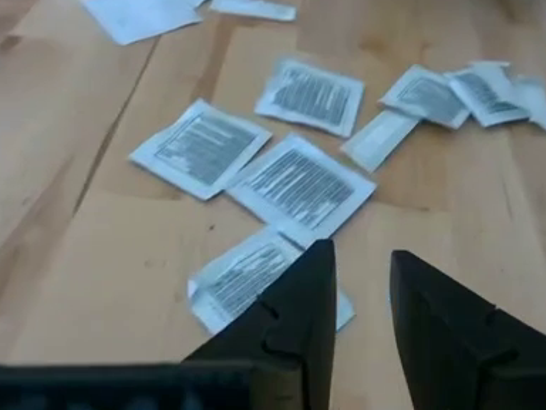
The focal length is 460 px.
**Question:** Sideways, where's the square packet compared to the fingertips in m?
**Answer:** left: 0.044

**Question:** Is the square packet beyond where the jaws end up after a 0.13 metres advance along their pointing direction?
**Answer:** no

**Question:** Using the camera on my hand, how far up or down is the square packet from where I point in m?
**Answer:** down: 0.045

